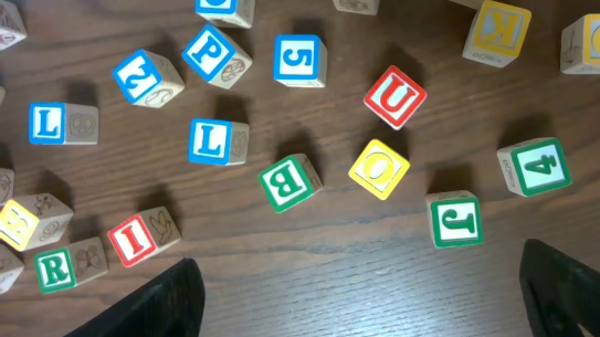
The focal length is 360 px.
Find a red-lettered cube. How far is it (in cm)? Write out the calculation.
Pixel: (396, 96)
Opposite edges: (379, 116), (410, 79)
Span in the image = √((410 − 379)² + (116 − 79)²) = 48 px
Physical span ≈ 3.1 cm
Depth = focal length × physical span ÷ span in the image = 360 × 3.1 ÷ 48 = 23.2 cm
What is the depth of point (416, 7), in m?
0.258
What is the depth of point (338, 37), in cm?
26.4
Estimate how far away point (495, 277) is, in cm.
25.2
